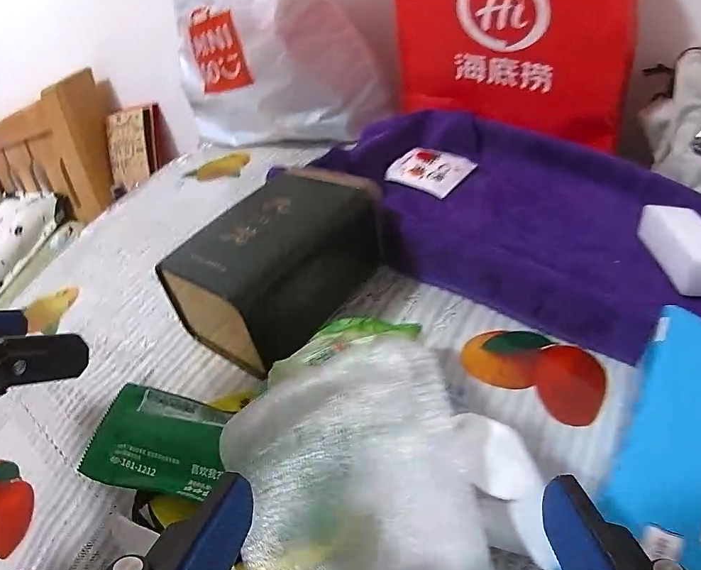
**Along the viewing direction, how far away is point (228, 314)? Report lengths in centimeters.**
20.7 cm, roughly.

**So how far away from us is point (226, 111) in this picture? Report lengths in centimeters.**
Looks like 46.5 cm.

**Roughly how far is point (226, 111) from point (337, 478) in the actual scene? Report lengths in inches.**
17.6 in or so.

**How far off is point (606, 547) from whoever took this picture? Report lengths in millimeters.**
It's 64 mm away.

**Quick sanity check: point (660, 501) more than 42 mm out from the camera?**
Yes

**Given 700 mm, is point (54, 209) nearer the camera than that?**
No

